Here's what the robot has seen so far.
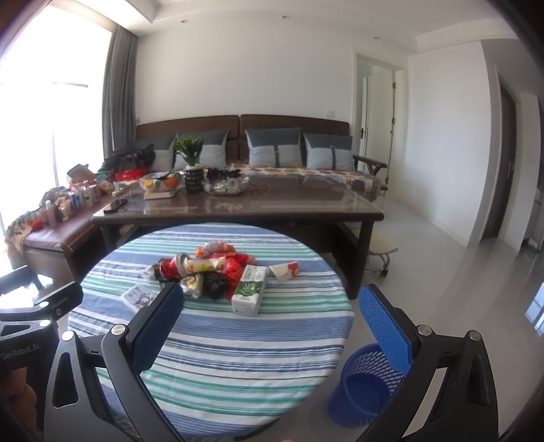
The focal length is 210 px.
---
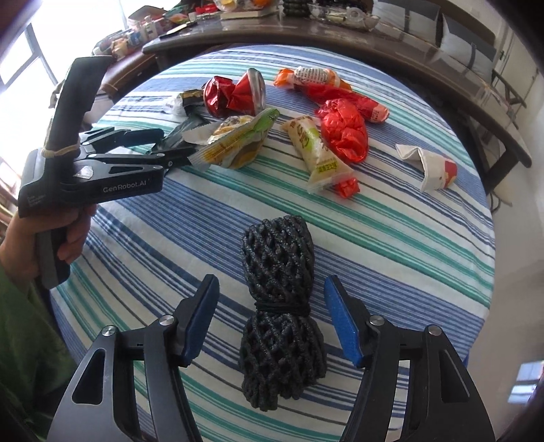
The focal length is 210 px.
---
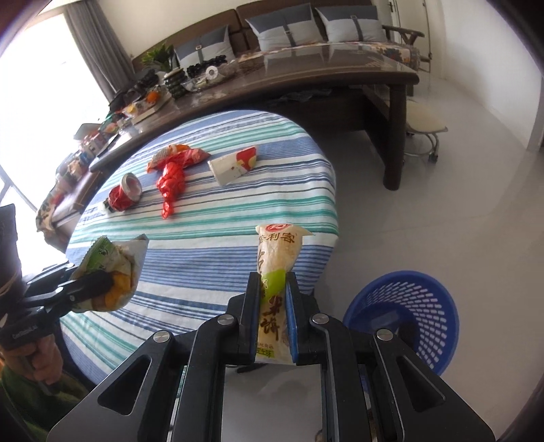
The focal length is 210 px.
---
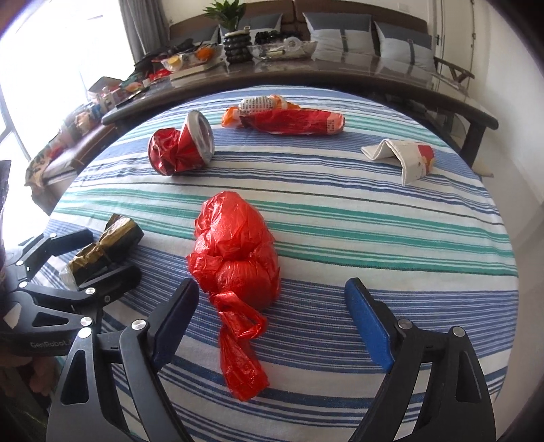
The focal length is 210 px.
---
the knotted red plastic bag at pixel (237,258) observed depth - 4 in
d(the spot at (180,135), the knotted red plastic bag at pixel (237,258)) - 5 in
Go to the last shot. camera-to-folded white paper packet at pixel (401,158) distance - 6 in
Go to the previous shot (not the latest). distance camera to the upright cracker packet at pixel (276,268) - 4 in
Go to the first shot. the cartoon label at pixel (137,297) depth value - 13 in
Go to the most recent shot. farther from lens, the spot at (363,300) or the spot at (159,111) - the spot at (159,111)
